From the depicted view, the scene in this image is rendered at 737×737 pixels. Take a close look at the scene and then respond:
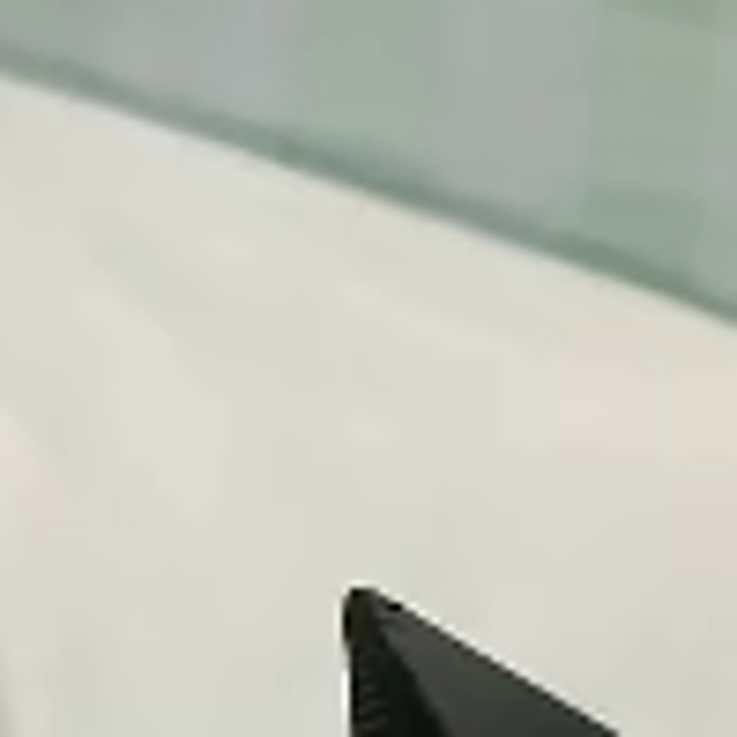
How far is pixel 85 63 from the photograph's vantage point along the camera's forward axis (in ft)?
0.973

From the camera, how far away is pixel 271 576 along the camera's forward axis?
0.328 meters

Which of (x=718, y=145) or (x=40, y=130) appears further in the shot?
(x=718, y=145)

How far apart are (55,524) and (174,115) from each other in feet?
0.242

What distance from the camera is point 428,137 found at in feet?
1.138

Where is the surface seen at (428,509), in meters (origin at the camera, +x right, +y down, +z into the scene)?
(0.011, 0.028, 0.353)

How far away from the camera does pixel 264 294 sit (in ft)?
1.061

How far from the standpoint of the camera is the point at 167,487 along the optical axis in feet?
1.024

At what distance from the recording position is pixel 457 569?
1.177 ft

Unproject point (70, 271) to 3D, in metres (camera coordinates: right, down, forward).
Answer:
(-0.050, -0.016, 0.297)

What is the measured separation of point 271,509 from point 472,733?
0.758 ft

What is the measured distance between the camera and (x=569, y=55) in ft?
1.214

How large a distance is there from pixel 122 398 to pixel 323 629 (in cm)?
6.4

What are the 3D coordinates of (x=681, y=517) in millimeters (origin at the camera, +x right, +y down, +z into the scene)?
(67, 32, 401)

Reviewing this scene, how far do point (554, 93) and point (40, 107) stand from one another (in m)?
0.120

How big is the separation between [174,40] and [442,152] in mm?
65

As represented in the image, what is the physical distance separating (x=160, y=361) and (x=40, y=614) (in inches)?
1.90

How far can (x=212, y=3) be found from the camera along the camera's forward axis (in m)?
0.313

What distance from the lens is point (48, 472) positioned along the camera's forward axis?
296 millimetres
